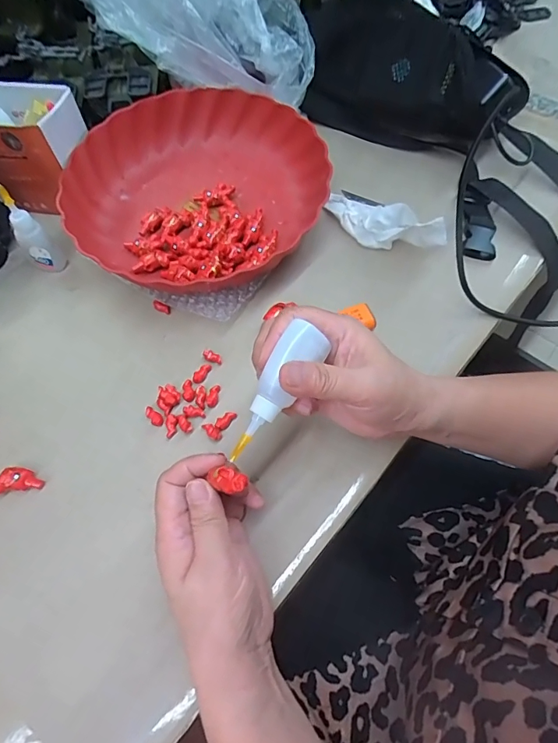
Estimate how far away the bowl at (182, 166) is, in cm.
42.5
